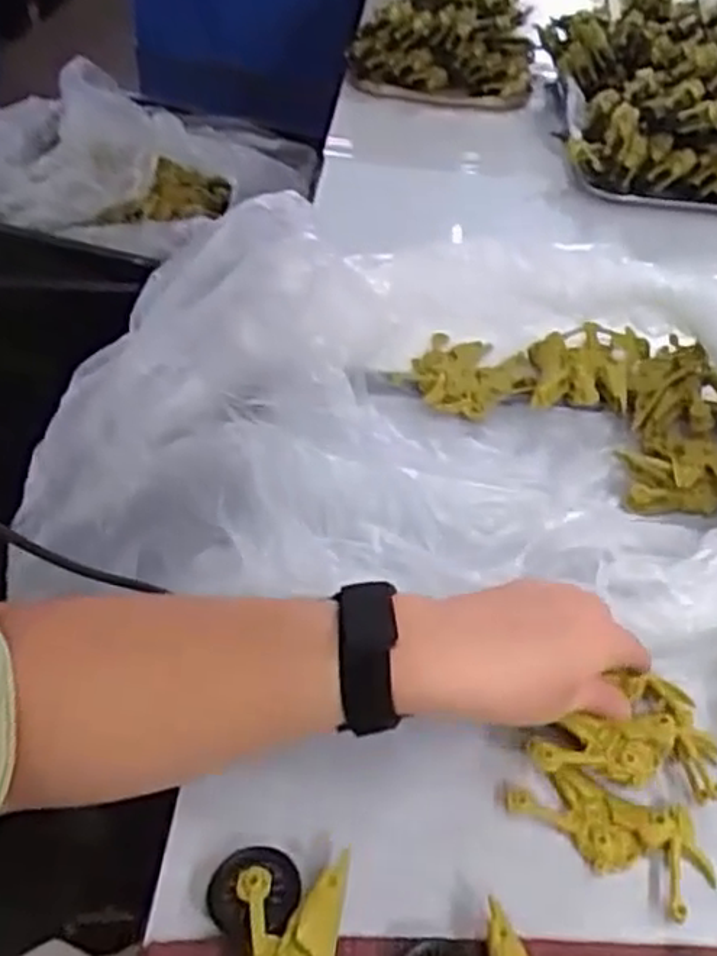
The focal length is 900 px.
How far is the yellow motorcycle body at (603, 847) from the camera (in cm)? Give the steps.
Endpoints: (501, 795), (687, 909)
Actual size: about 10.5 cm
Size in pixels = sqrt((687 - 501)^2 + (909 - 795)^2) = 218 px
Distance from the camera = focal length * actual size / size in pixels = 900 * 10.5 / 218 = 43.3 cm
